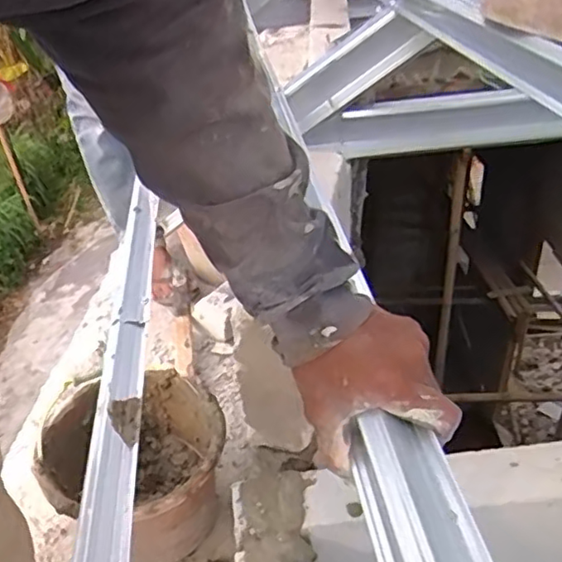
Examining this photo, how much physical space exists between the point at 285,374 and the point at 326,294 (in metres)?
0.28

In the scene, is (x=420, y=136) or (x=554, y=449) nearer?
(x=554, y=449)

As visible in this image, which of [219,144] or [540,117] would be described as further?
[540,117]

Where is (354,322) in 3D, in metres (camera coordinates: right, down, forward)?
(0.045, 0.027, 0.374)

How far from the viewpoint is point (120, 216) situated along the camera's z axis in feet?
4.54

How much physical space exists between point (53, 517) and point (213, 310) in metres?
0.51

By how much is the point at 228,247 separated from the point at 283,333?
64 millimetres

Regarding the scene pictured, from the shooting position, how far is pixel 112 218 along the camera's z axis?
1383 mm

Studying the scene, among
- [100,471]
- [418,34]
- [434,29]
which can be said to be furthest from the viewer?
[418,34]

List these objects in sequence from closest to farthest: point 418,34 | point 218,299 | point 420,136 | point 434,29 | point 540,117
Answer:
1. point 434,29
2. point 418,34
3. point 540,117
4. point 420,136
5. point 218,299

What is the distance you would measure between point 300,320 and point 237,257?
0.177 feet

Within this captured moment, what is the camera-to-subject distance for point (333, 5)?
133.6 centimetres

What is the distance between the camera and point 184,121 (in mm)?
316

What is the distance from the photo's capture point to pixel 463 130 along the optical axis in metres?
1.03

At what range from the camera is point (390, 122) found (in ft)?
3.34

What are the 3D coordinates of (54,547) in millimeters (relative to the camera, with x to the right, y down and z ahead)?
(-344, 405, 872)

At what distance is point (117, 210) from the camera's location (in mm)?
1377

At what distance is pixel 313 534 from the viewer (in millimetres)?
632

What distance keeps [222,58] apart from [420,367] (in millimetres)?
201

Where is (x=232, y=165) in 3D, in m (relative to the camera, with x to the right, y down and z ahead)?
(-0.027, -0.061, 0.340)

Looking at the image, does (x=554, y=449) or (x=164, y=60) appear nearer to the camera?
(x=164, y=60)

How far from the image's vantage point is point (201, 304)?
1277mm

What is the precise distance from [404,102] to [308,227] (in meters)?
0.71
